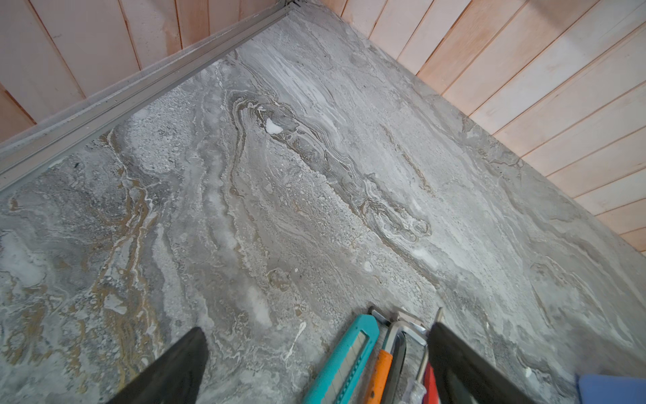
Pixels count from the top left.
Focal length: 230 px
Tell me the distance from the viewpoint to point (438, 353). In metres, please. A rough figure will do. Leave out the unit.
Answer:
0.08
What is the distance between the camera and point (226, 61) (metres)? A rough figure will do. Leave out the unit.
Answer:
0.28
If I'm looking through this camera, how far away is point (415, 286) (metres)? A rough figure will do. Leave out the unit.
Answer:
0.25
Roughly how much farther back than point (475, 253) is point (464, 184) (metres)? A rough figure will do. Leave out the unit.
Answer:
0.05
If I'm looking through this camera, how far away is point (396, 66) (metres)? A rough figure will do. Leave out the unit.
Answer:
0.43
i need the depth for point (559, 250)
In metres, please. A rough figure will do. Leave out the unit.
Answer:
0.37
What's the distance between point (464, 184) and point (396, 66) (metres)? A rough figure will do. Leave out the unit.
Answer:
0.24
